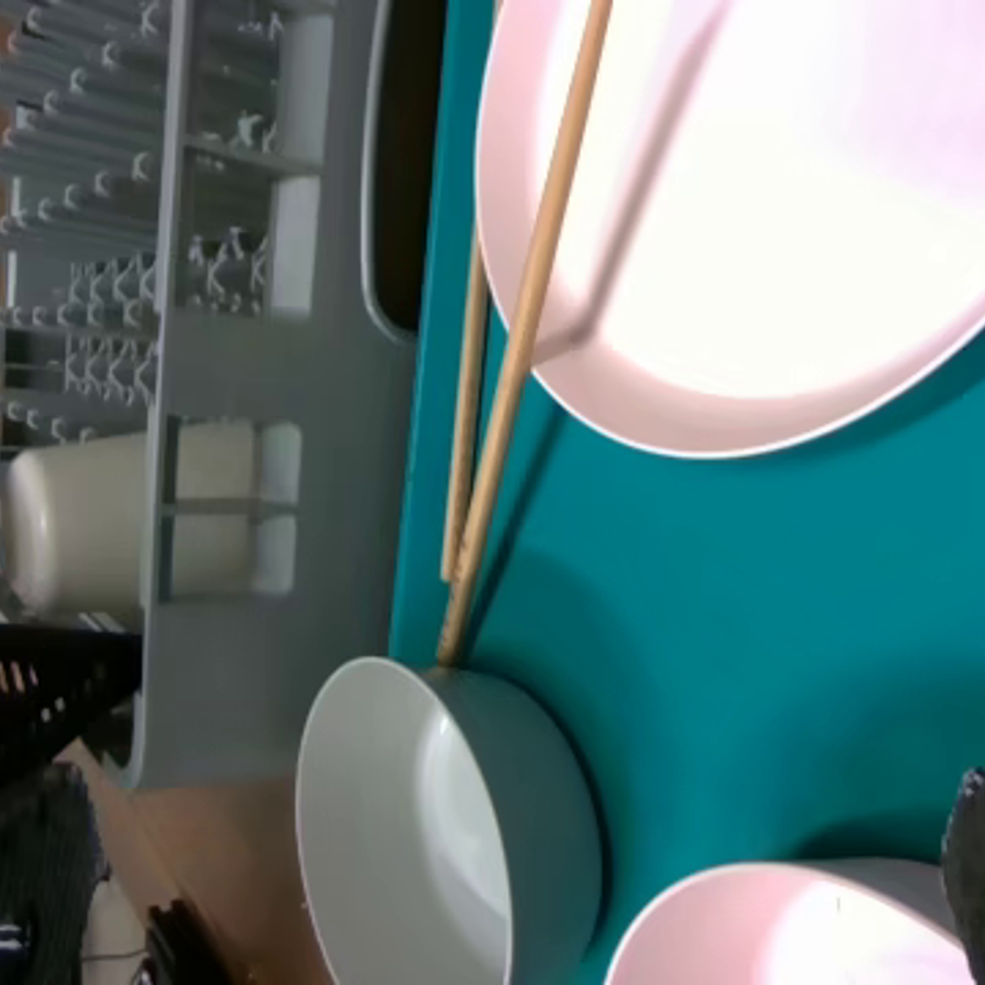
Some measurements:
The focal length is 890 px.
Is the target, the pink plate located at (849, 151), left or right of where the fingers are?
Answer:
right
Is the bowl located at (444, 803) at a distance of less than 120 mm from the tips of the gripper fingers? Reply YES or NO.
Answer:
NO
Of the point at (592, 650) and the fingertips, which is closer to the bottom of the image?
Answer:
the fingertips
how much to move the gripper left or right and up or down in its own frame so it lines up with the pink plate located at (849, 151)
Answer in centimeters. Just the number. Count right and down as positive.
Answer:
[7.5, -5.7]
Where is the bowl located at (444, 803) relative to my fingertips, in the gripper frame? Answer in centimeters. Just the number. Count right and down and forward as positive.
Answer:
[-2.8, 16.5, 17.3]
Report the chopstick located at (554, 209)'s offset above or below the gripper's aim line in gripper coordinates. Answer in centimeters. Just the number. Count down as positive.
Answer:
-4.1
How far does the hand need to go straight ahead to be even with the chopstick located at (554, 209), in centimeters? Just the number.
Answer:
17.0
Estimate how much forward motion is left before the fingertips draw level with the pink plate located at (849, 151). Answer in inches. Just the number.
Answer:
5.7
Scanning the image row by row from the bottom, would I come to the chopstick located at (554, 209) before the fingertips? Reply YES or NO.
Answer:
NO
